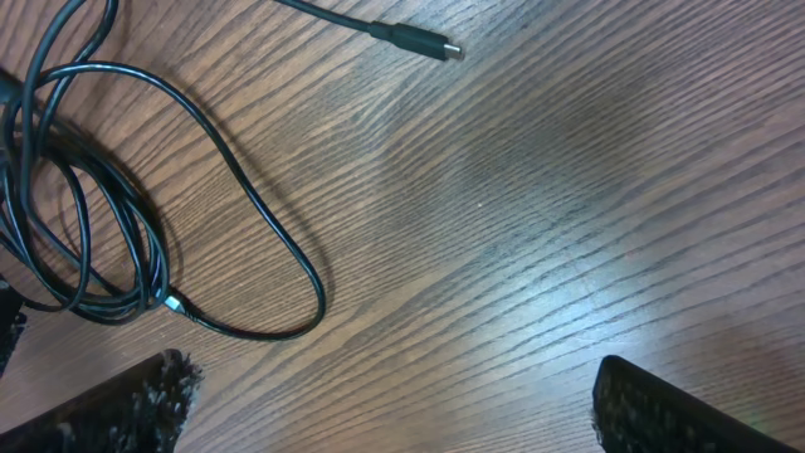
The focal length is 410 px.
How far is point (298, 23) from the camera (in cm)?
18.7
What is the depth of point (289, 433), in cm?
30.7
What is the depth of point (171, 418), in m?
0.08
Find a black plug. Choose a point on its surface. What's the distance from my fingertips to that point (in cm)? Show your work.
Where the fingertips would meet: pixel (398, 374), depth ≈ 9.5 cm
Black plug: pixel (420, 42), depth ≈ 17.6 cm
Forward = object depth - fingertip depth = 17.6 - 9.5 = 8.1 cm
Right of the fingertips ≈ 1.0 cm
Down from the fingertips ≈ -11.4 cm
Total distance = √(forward² + right² + down²) = √(8.1² + 1.0² + (-11.4)²) = 14.0 cm
